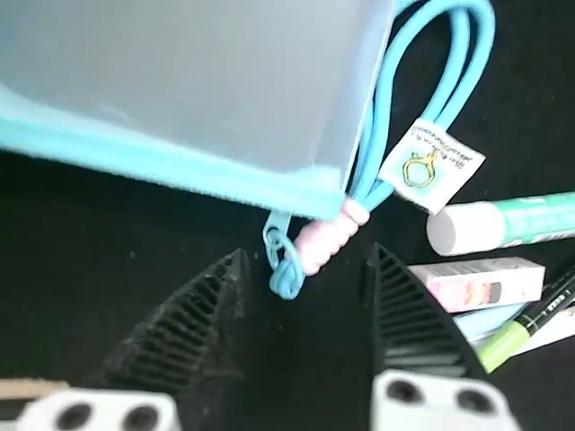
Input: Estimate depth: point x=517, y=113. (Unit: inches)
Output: approximately 6.9 inches
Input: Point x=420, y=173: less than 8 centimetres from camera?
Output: no
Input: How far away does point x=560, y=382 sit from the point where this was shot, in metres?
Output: approximately 0.209 metres
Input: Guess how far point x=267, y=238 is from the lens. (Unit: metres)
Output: approximately 0.152 metres
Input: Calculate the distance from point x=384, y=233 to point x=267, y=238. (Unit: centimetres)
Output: approximately 5.1 centimetres
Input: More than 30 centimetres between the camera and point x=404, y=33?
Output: no
